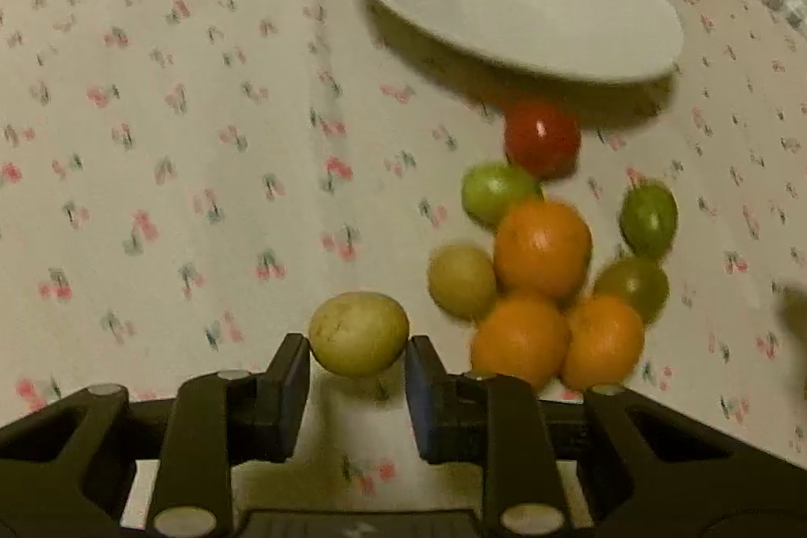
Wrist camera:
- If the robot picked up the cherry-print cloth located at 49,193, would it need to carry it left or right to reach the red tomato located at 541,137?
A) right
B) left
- A
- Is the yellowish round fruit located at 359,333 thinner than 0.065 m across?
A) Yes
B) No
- A
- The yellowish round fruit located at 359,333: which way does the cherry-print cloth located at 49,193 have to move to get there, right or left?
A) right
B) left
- A
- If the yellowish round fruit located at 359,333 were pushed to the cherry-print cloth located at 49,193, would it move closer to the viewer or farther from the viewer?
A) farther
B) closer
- A
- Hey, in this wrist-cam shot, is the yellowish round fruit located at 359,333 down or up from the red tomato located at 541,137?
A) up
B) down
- B
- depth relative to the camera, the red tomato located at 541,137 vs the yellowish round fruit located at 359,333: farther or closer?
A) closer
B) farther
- B
